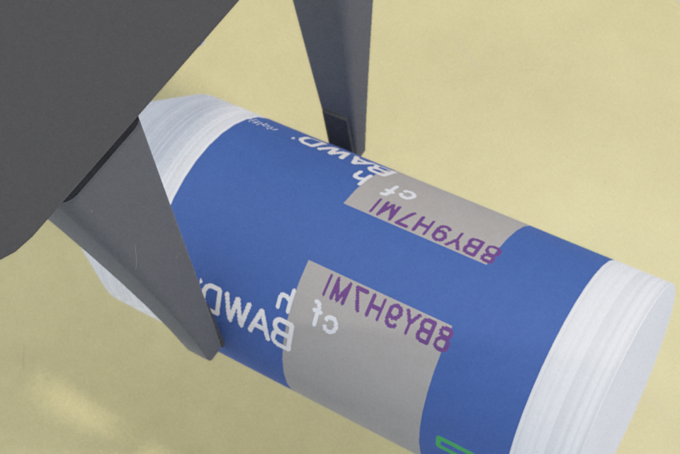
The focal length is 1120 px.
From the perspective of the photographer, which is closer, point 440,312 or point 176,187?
point 440,312

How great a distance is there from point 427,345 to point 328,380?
0.030 m

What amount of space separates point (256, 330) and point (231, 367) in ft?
0.418

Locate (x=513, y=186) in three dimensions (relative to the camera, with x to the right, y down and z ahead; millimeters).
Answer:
(67, -15, 428)

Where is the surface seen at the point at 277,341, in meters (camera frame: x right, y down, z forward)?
(-0.016, 0.028, 0.277)

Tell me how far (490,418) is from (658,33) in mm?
252

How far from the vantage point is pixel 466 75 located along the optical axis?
0.445 m

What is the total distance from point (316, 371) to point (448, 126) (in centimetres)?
18.5

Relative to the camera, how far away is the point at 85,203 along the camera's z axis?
20.5 centimetres

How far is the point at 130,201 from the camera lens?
0.717 feet

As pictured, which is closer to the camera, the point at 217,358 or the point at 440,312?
the point at 440,312

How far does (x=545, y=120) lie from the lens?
0.438m

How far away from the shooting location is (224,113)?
1.000ft

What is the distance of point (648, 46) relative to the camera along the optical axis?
44.9 cm

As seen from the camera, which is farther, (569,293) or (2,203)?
(569,293)

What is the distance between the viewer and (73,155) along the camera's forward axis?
190 millimetres

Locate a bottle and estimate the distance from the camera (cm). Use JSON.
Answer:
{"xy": [400, 292], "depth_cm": 26.1}

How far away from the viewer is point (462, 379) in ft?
0.831
